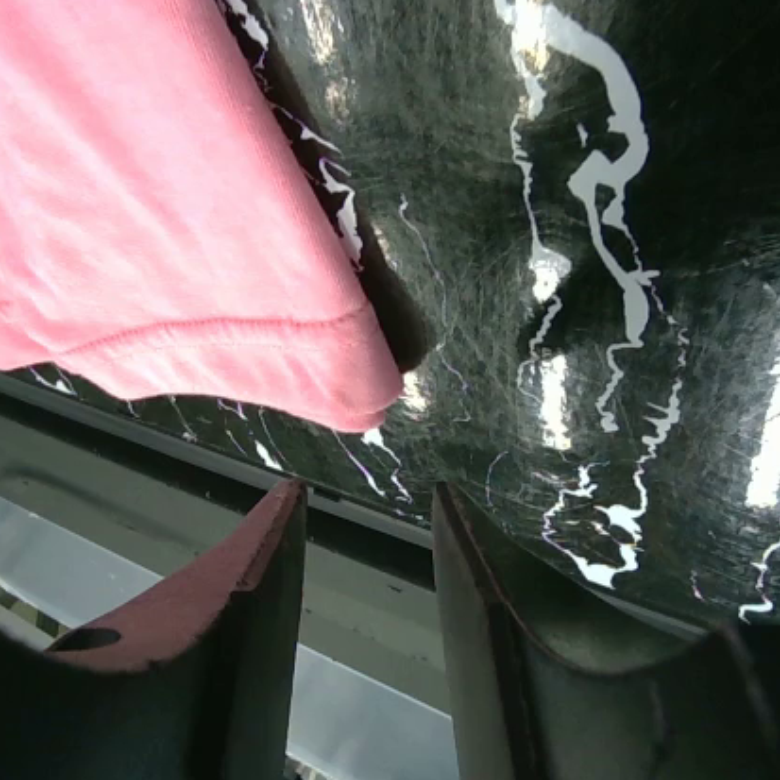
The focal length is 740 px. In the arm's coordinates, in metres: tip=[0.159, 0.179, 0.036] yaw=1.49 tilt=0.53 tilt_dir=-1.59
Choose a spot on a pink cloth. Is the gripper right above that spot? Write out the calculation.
Pink cloth: at (25, 135)
Going straight down, the gripper lands at: (434, 394)
Error right in the picture ≈ -0.093 m
Error up in the picture ≈ 0.043 m
Picture right, in the arm's axes = (cos(yaw), sin(yaw)) = (cos(1.49), sin(1.49)) = (0.081, 0.997)
Picture up, in the arm's axes = (-sin(yaw), cos(yaw)) = (-0.997, 0.081)
Move = error right · picture right + error up · picture up = -0.093 · (0.081, 0.997) + 0.043 · (-0.997, 0.081) = (-0.050, -0.089) m
Target = tip + move = (0.159, 0.179) + (-0.050, -0.089) = (0.109, 0.090) m
Distance to move = √((-0.050)² + (-0.089)²) = 0.102 m
Lined up (within 0.02 m)? 0.102 ≥ 0.02, so no
